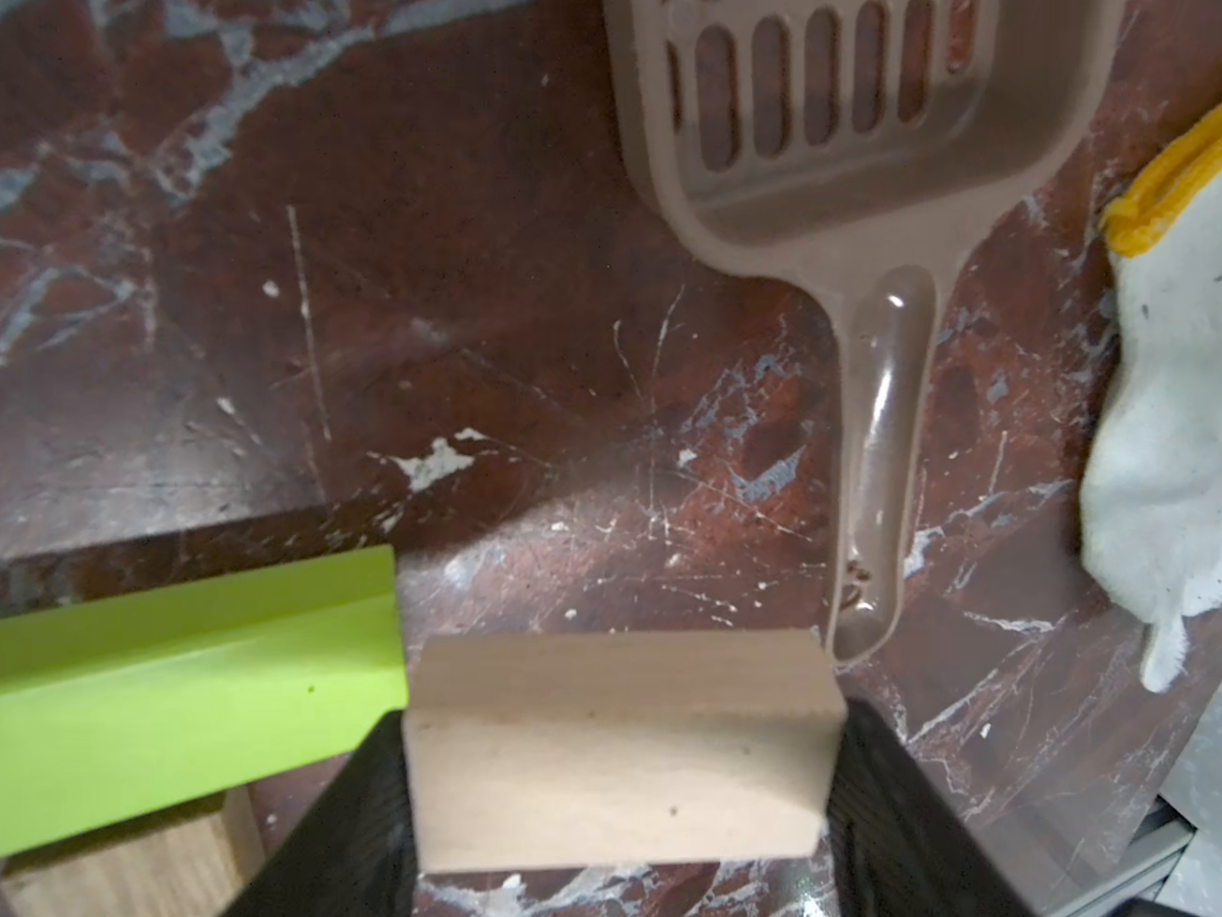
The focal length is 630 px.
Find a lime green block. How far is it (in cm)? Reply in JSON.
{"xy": [160, 697], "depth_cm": 9.3}
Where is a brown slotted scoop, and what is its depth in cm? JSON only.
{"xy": [849, 16], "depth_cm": 11.0}
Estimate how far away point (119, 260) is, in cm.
8.4
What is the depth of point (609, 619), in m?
0.143
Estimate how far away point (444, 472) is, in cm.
11.4
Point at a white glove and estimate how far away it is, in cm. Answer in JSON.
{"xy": [1220, 367], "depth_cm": 18.6}
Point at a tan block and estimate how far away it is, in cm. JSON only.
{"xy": [622, 753], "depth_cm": 8.4}
